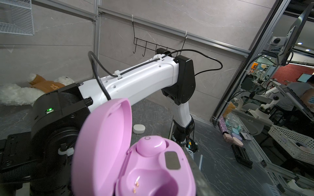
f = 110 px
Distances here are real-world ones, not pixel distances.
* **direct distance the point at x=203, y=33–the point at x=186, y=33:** 4 inches
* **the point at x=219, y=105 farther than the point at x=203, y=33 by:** 4 inches
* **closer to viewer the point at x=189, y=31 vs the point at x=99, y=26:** the point at x=189, y=31
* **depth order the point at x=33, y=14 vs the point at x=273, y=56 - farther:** the point at x=273, y=56
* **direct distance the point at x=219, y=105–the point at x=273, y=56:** 15 inches
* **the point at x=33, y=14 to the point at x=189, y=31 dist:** 30 inches
